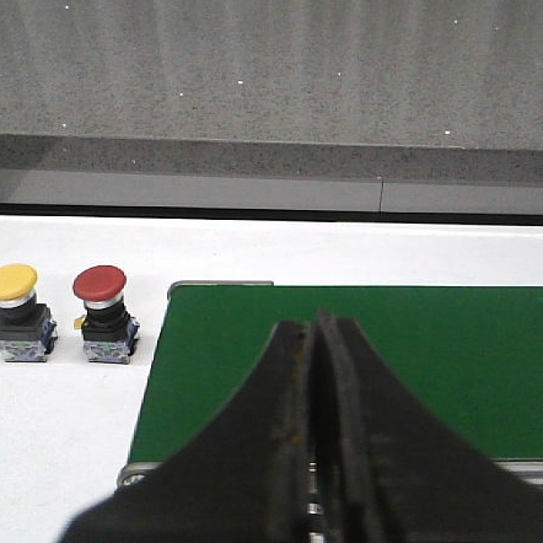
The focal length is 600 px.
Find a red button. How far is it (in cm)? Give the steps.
Position in the image: (98, 284)
Edge pixels: (74, 283), (124, 283)
Size in the image = 124 - 74 = 50 px
Physical size ≈ 3.7 cm
Distance from the camera = focal length * physical size / size in the image = 600 * 3.7 / 50 = 44.4 cm
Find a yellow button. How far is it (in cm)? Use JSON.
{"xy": [9, 281], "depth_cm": 45.2}
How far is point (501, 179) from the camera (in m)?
0.62
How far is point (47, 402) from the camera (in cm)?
45.5
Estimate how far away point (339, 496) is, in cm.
8.7
